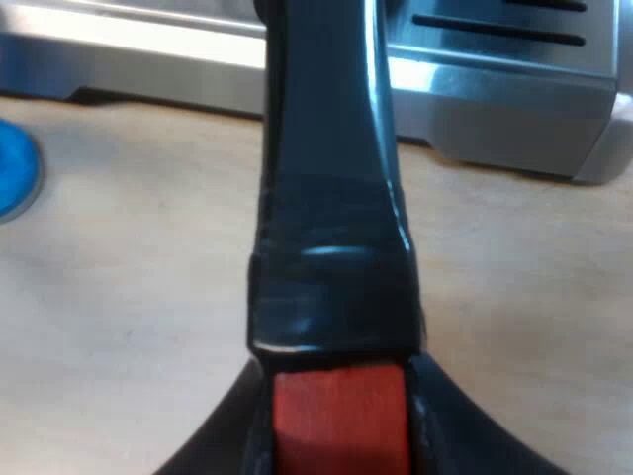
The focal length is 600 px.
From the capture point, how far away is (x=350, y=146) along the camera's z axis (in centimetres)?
9.8

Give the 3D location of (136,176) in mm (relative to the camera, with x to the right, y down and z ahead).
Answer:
(-88, -34, 285)

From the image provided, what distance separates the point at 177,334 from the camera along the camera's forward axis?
262 mm

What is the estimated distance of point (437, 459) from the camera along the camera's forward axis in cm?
7.4

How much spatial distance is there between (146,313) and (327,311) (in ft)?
0.634

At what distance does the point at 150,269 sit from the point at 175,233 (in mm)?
20

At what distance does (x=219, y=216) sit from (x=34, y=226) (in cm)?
8.4

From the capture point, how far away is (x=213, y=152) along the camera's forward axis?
0.945 ft

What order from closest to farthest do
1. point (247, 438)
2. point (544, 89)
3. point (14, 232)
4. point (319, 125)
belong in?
point (247, 438) < point (319, 125) < point (544, 89) < point (14, 232)

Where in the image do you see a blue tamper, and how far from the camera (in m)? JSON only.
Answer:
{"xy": [15, 168], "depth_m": 0.269}

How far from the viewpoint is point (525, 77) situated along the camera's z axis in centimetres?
23.3

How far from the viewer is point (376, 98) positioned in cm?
10.2

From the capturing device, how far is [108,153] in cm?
28.8

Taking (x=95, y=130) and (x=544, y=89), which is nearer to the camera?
(x=544, y=89)

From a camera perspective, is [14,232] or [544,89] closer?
[544,89]

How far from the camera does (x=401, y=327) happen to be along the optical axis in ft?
0.296

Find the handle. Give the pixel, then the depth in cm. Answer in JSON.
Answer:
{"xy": [331, 198], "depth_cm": 9.5}

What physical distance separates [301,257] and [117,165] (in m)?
0.220

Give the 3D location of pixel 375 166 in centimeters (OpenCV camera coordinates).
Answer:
(0.8, -1.3, 9.8)
